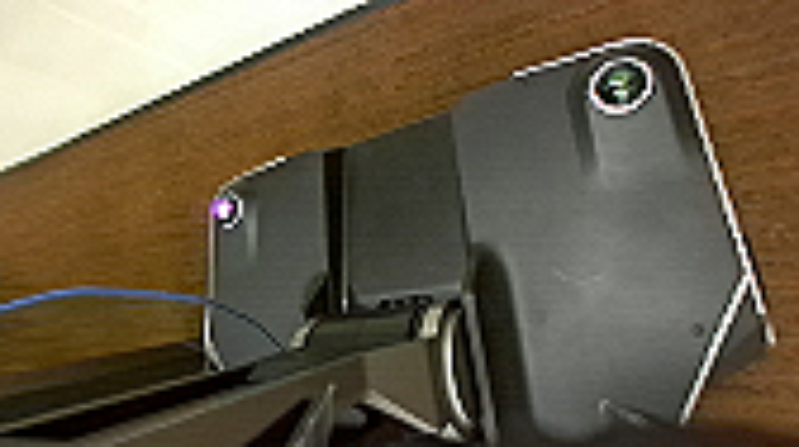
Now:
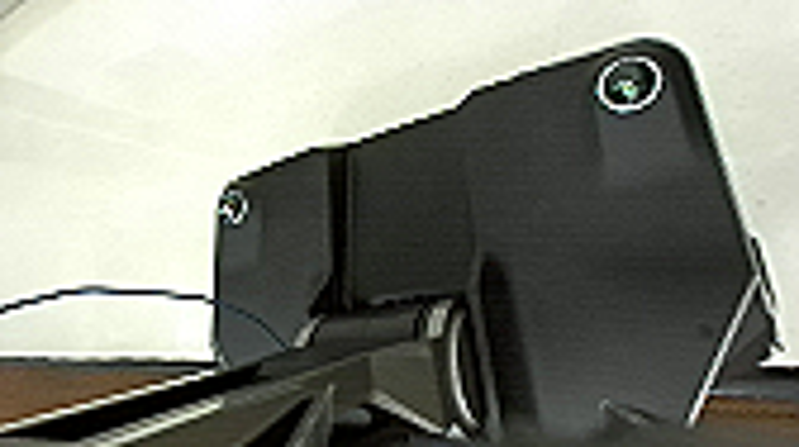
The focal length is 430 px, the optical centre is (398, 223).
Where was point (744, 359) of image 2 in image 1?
[735, 359]
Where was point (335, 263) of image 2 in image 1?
[331, 265]
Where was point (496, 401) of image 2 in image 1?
[492, 403]
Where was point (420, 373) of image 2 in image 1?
[415, 373]
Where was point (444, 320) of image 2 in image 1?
[439, 320]
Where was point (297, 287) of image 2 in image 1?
[293, 289]
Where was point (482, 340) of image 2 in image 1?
[478, 340]
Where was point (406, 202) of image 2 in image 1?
[401, 203]
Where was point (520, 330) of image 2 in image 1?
[515, 330]
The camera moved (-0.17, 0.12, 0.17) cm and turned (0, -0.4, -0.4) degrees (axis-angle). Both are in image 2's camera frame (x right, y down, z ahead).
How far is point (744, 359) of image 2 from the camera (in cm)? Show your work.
In image 1: (735, 359)
Lens distortion: small
Without the rotation = (735, 359) rotated by (0, 0.4, 0.4) degrees = (739, 362)
Shift in x = 739 − 744 = -5 px, too small to triangulate
Depth ≈ 35.5 cm
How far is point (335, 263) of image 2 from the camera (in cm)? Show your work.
In image 1: (331, 265)
Lens distortion: small
Without the rotation = (331, 265) rotated by (0, 0.4, 0.4) degrees = (334, 264)
Shift in x = 334 − 335 = -1 px, too small to triangulate
Depth ≈ 55.1 cm
